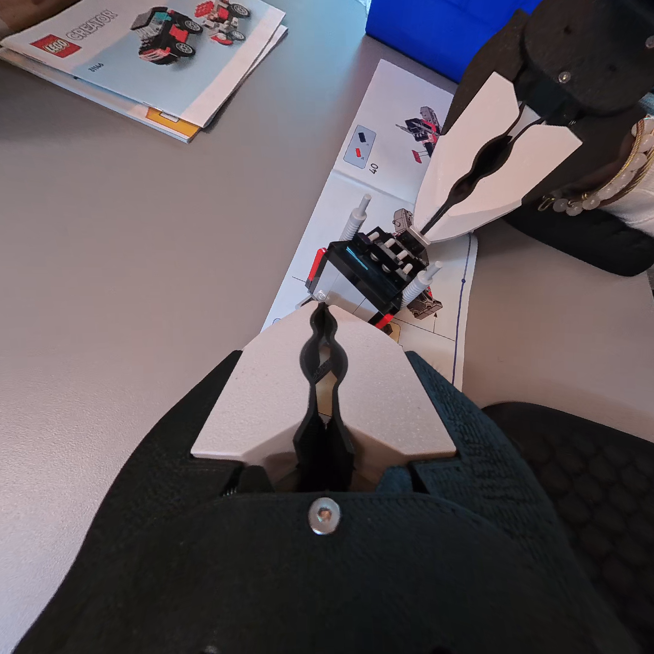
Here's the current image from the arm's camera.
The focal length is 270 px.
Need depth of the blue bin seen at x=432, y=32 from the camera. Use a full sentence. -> The blue bin seen at x=432, y=32 has a depth from the camera of 287 millimeters.
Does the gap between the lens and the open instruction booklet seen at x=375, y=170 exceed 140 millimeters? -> Yes
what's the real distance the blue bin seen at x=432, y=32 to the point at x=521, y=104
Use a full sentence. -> The actual distance between the blue bin seen at x=432, y=32 and the point at x=521, y=104 is close to 217 millimeters.
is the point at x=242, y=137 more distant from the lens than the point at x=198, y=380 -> Yes
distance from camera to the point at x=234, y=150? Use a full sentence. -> The point at x=234, y=150 lies at roughly 197 millimeters from the camera.
